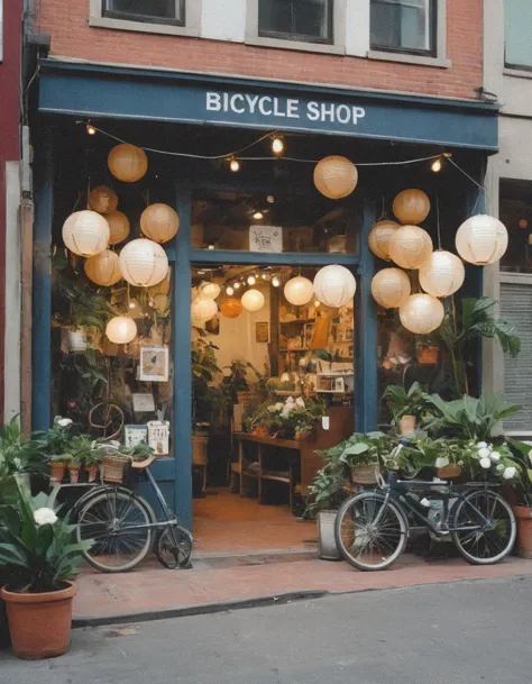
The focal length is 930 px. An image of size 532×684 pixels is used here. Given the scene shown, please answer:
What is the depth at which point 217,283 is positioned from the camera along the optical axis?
14.3m

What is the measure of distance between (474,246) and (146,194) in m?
3.71

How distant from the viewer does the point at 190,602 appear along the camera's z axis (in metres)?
7.89

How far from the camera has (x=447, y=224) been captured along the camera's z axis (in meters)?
11.7

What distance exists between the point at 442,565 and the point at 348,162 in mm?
4469

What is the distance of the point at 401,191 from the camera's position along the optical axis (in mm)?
11219

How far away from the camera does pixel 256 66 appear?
33.8ft

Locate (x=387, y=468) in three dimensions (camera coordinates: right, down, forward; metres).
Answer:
(1.26, 1.31, 9.62)

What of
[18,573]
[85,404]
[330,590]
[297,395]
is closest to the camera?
[18,573]

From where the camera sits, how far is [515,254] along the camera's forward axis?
11773mm

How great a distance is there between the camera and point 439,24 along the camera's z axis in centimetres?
1120

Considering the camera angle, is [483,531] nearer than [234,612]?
No

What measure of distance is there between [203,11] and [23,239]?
3268 millimetres

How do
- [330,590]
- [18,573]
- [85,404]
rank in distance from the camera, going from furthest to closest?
[85,404]
[330,590]
[18,573]

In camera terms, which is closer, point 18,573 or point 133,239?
point 18,573

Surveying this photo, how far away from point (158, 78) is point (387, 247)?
10.8 feet

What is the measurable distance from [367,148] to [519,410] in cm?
355

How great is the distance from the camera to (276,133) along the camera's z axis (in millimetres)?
10008

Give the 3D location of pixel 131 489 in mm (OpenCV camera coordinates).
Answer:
(-1390, 1523, 9625)

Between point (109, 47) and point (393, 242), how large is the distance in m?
3.78

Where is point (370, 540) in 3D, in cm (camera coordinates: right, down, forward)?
(105, 198, 926)

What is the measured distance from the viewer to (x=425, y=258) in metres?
10.7

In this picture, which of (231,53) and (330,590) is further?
(231,53)
